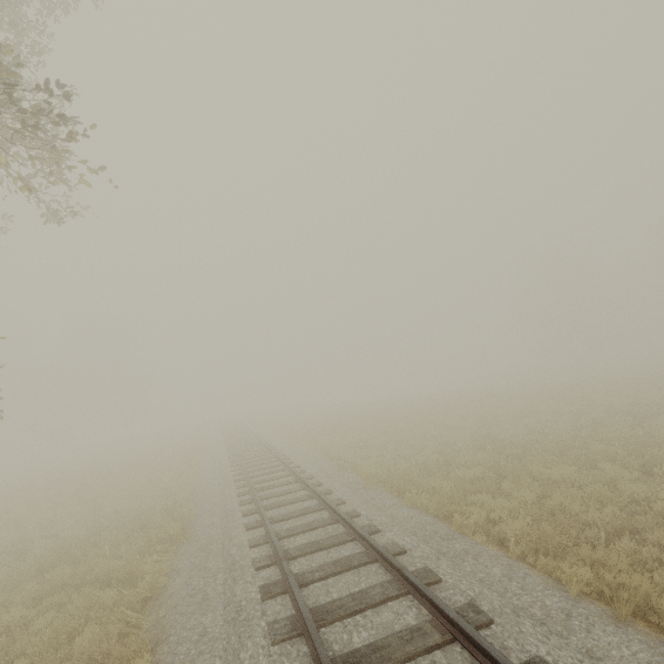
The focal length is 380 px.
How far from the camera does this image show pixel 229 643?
5.09 metres

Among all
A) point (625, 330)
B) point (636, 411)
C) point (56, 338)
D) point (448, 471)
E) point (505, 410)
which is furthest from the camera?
point (625, 330)

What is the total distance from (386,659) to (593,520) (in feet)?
18.4

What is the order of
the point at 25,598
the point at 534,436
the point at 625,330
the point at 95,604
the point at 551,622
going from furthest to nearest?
the point at 625,330
the point at 534,436
the point at 25,598
the point at 95,604
the point at 551,622

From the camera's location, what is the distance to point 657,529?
642 cm

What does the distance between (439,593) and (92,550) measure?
930 centimetres

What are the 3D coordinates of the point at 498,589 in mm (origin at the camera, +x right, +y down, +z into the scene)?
(2353, 3654, 5340)

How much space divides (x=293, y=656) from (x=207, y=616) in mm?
2119

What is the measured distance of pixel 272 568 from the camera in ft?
22.1

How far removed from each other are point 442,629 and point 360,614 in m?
1.15

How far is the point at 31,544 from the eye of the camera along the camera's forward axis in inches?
430

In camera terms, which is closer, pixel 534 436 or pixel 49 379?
pixel 534 436

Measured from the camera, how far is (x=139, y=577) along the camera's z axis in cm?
804

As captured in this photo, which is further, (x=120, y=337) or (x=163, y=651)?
(x=120, y=337)

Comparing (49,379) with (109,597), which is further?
(49,379)

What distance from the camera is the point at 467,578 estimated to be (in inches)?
219

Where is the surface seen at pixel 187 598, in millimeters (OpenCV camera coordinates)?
(-2497, 4607, 6498)

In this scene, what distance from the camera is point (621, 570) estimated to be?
223 inches
